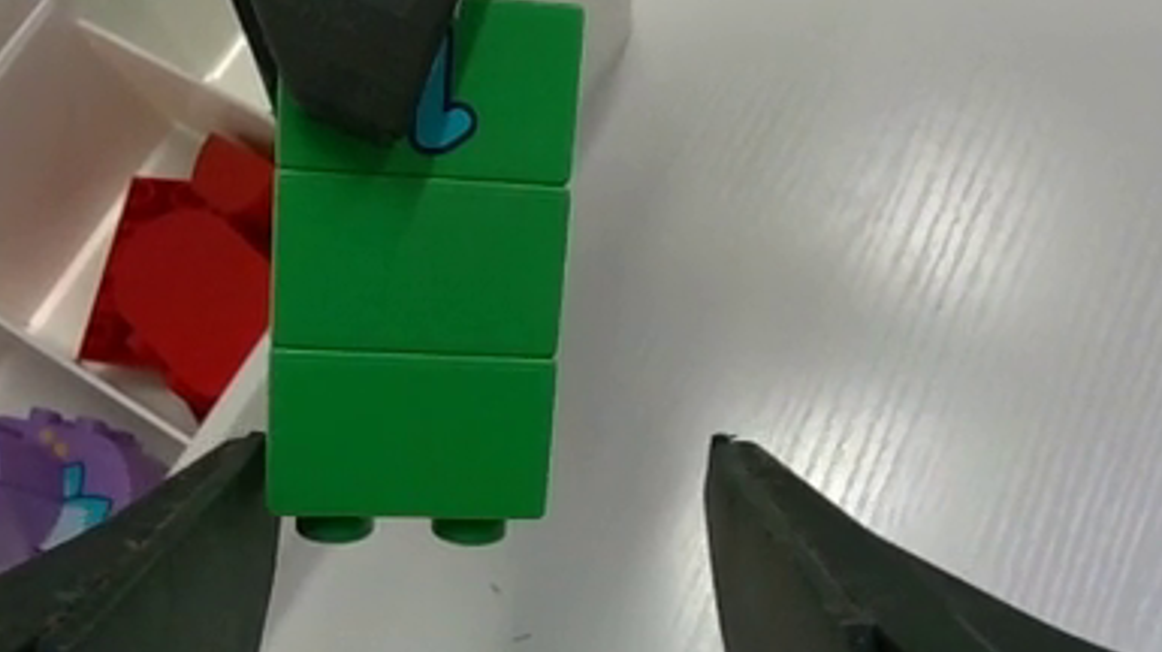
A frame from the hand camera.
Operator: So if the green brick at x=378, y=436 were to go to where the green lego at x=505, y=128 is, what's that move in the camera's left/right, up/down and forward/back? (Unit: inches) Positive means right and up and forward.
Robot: [0.5, 1.3, -0.1]
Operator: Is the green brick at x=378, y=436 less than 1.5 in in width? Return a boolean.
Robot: true
